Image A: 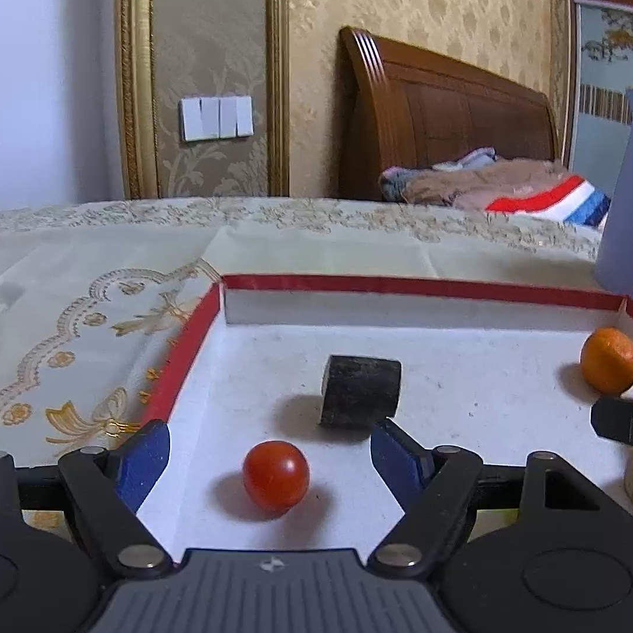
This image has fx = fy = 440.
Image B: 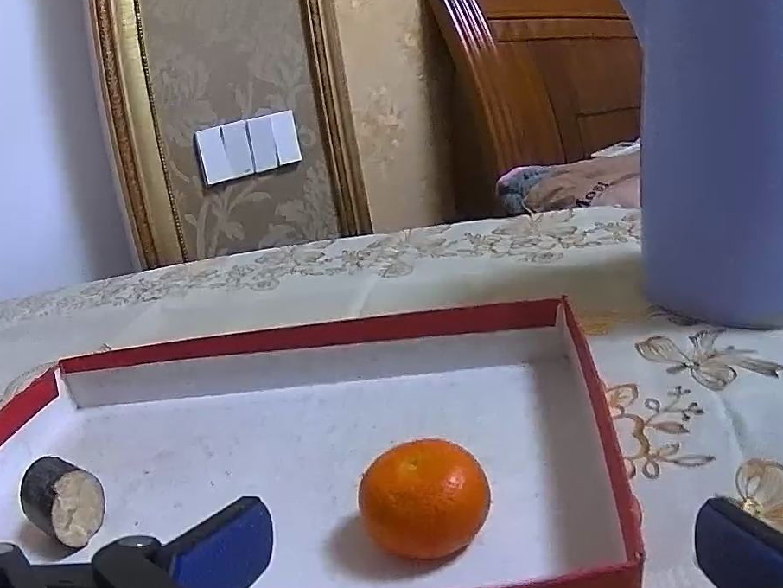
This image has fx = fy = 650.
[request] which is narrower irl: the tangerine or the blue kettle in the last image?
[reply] The tangerine
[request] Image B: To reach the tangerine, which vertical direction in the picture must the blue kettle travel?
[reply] Down
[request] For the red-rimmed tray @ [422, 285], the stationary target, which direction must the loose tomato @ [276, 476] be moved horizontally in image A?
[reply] Right
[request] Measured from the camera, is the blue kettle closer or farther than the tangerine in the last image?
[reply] Farther
